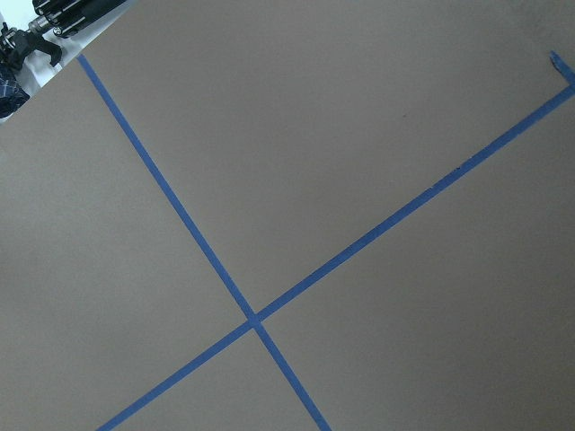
The spot at pixel x=493, y=189 and the spot at pixel x=172, y=228: which is further from the camera?

spot at pixel x=172, y=228

Based on this photo, what's the distance between the spot at pixel x=231, y=313 and the spot at pixel x=229, y=373 in centimetres? Digits only.

6.6

Need depth of the spot at pixel x=260, y=192 from the camera. Report lengths in centimetres. Digits only.

46.5

Which is more close to camera, the spot at pixel x=231, y=313 or the spot at pixel x=538, y=241?

spot at pixel x=538, y=241

Distance of the spot at pixel x=207, y=45 from the lens in centimetres? Digits only.

48.8

